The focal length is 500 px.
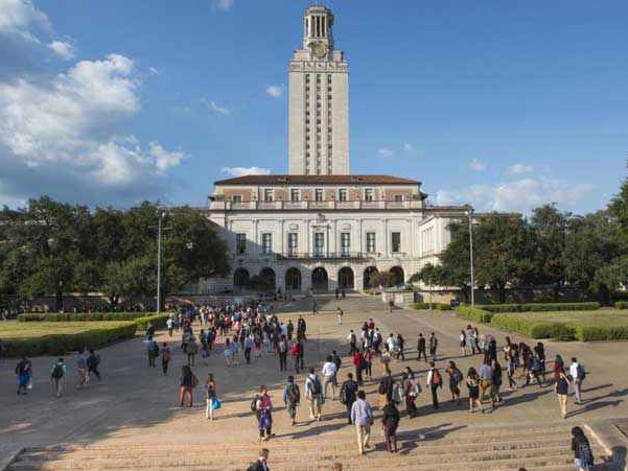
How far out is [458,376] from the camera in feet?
47.6

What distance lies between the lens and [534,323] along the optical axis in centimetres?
2772

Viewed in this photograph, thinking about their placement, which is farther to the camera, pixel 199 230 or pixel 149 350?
pixel 199 230

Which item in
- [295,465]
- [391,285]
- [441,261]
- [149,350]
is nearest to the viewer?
[295,465]

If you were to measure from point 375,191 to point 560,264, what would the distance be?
3158cm

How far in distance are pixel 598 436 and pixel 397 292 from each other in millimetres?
40641

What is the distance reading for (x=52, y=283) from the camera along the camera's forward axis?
4837 centimetres

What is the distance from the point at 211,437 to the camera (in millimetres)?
12353

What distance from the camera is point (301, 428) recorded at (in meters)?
13.0

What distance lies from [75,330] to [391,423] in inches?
1145

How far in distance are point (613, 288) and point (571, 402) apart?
39.3 metres

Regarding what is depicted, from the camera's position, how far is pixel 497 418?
13576 millimetres

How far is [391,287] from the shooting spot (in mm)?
65092

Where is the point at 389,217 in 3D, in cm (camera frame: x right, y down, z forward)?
(1126, -265, 7408)

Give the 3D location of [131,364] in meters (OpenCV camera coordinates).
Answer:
(-8.15, 5.78, 22.24)

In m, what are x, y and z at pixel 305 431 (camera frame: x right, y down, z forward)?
(-0.21, 5.05, 12.77)

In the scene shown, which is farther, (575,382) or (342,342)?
(342,342)

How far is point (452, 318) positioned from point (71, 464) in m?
33.0

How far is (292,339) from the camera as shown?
25543 millimetres

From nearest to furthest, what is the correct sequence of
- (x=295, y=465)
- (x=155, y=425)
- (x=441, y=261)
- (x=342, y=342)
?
(x=295, y=465), (x=155, y=425), (x=342, y=342), (x=441, y=261)

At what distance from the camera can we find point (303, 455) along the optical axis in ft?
37.9

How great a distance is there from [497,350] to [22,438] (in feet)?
66.6

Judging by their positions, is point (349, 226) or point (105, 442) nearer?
point (105, 442)
